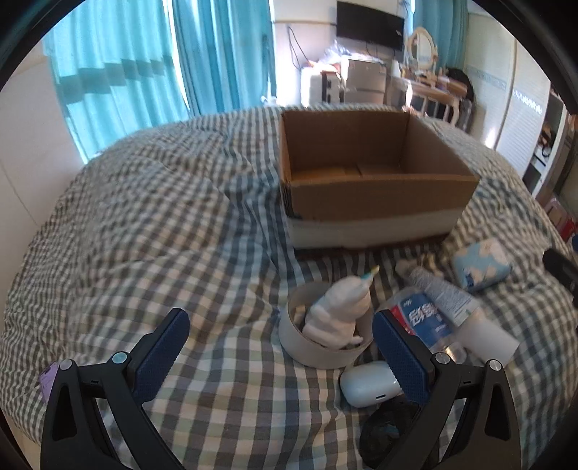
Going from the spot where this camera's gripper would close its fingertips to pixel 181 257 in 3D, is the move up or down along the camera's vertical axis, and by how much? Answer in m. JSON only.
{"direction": "up", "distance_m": 0.026}

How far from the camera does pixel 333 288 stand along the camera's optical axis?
0.175m

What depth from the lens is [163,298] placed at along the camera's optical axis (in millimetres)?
158

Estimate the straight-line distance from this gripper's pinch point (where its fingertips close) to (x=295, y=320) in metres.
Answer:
0.071

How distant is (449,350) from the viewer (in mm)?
124

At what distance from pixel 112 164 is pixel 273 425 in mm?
482

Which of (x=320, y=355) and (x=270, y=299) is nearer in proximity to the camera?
(x=320, y=355)

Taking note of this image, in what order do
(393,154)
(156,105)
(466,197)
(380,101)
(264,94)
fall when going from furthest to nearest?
(264,94)
(380,101)
(156,105)
(393,154)
(466,197)

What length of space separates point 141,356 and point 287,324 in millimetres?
120

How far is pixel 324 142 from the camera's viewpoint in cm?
31.4

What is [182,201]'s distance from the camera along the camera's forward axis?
273 millimetres

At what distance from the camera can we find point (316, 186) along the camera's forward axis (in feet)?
0.547

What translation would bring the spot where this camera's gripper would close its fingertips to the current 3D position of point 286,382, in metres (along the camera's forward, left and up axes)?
(0.005, -0.004, -0.059)

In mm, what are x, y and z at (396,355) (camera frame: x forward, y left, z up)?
(77, -49, -45)

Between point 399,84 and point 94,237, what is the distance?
7.978 feet

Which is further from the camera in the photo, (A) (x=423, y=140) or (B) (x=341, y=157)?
(B) (x=341, y=157)

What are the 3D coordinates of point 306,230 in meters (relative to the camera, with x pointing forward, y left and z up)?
(0.205, -0.025, 0.017)

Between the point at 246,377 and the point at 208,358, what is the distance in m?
0.029

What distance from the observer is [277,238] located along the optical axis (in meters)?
0.268

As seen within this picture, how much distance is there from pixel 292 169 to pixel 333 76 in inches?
65.48

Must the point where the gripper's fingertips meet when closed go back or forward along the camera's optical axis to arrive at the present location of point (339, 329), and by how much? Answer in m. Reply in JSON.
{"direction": "forward", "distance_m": 0.038}

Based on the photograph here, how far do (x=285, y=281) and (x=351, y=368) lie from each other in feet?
0.365

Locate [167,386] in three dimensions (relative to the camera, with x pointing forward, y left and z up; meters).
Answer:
(0.109, 0.072, -0.088)

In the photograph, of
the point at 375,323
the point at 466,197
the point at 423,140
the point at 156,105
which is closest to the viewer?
the point at 375,323

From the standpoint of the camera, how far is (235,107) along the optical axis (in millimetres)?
1933

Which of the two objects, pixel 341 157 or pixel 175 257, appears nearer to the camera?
pixel 175 257

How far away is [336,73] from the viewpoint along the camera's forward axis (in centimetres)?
135.2
